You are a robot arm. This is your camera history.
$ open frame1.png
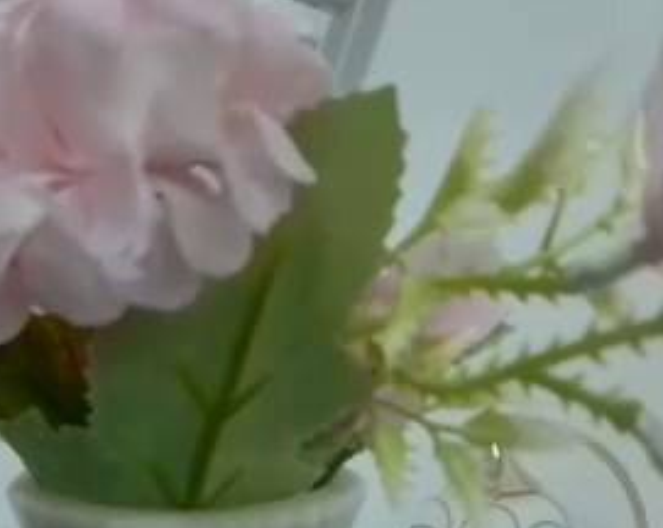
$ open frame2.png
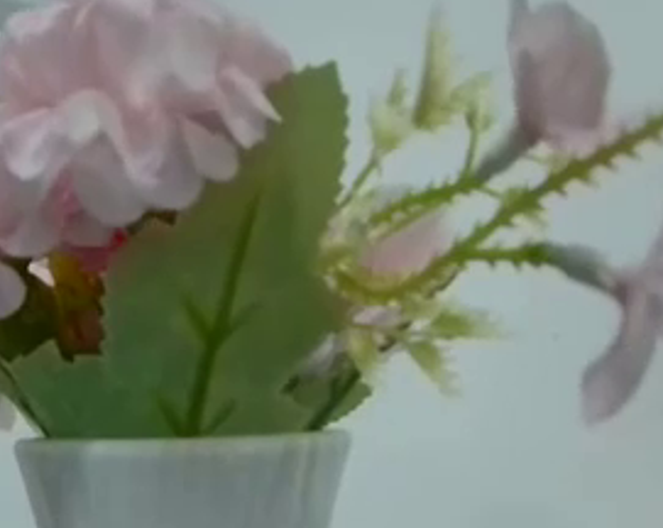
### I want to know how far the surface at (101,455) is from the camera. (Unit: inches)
Its depth is about 1.7 inches.

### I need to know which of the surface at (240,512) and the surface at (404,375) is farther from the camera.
The surface at (404,375) is further.

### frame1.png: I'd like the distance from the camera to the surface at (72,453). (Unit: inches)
The depth is 1.7 inches.

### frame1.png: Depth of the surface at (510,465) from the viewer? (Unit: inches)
About 9.6 inches.

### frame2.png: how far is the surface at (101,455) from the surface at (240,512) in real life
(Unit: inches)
About 1.0 inches, straight-line.

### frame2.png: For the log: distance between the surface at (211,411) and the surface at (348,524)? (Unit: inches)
Straight line: 20.3 inches.

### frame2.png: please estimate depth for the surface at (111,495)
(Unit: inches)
Its depth is about 1.7 inches.

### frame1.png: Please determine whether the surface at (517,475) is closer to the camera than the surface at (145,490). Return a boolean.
False

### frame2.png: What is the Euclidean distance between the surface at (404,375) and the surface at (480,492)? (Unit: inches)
That's roughly 6.8 inches.

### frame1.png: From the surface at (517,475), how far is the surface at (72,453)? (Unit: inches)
Estimated: 11.1 inches.

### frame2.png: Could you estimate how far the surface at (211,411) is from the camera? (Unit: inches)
Approximately 2.2 inches.

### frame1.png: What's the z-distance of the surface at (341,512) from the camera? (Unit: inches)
The depth is 2.4 inches.

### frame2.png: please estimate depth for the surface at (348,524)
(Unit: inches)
17.6 inches, roughly.

